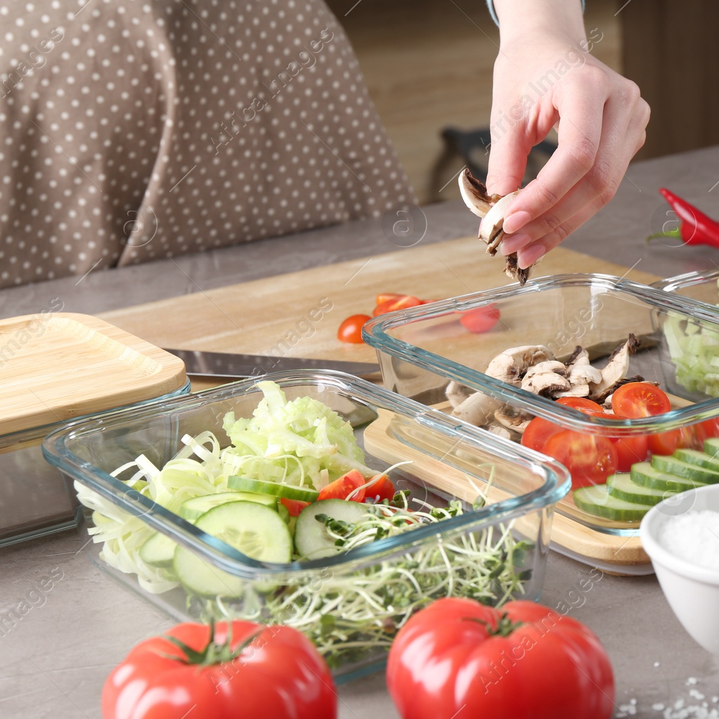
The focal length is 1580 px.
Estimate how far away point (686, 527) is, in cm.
55.3
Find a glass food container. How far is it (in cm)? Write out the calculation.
Location: (359, 573)
Edges: (44, 453), (549, 535)
Apparent size = √((549 − 44)² + (535 − 453)²) = 512 px
Physical size ≈ 18.3 cm
Depth = focal length × physical size ÷ apparent size = 1580 × 18.3 ÷ 512 = 56.5 cm
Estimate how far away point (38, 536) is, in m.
0.662
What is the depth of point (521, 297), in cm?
77.2
